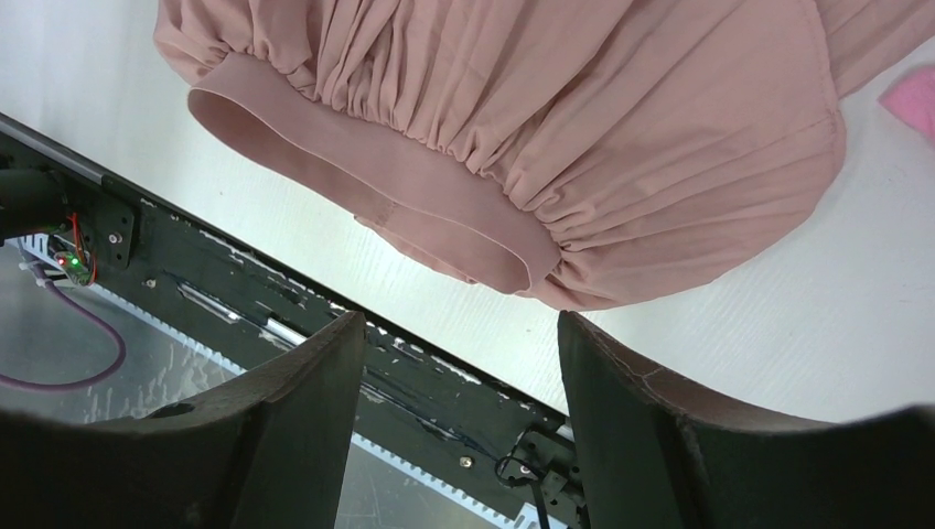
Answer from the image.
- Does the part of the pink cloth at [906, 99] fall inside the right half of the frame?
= yes
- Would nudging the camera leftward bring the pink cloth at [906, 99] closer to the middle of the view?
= no
